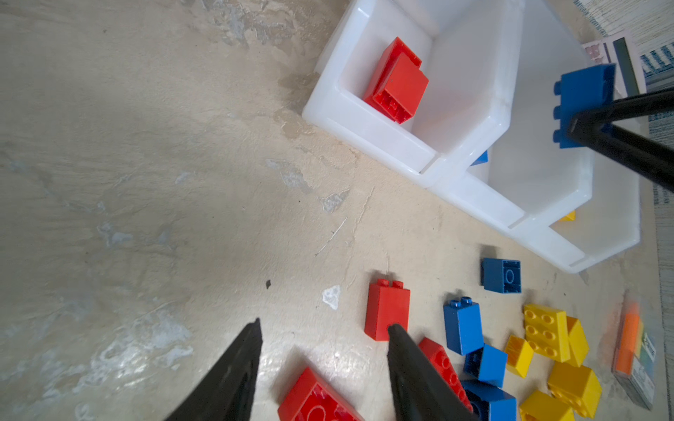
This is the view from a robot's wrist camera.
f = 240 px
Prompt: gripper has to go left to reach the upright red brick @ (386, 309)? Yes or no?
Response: No

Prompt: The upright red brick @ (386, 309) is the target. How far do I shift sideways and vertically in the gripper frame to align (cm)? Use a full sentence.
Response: Aligning the claw with the upright red brick @ (386, 309) in the tool frame takes 5 cm right and 7 cm down.

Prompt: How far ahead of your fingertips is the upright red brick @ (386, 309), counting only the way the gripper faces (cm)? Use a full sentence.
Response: The forward offset of the upright red brick @ (386, 309) from the gripper's fingertips along the gripper's pointing direction is 7 cm.

